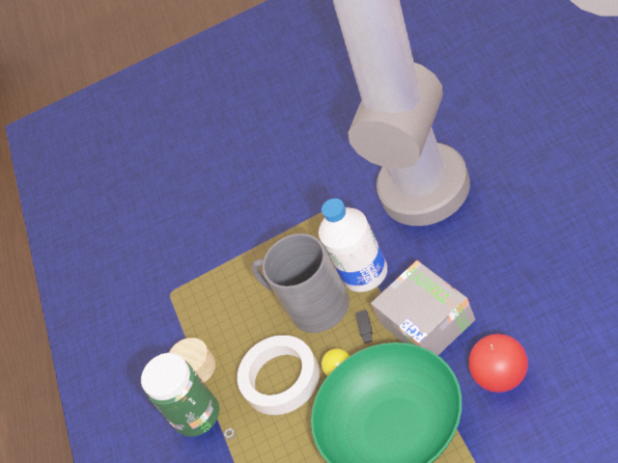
The depth of the USB stick near (364, 326) is 5 feet.
Judging by eye, the bowl near (387, 407) is 5 feet from the camera.
The distance of the spot at pixel (462, 95) from the bowl near (387, 407) is about 2 feet.
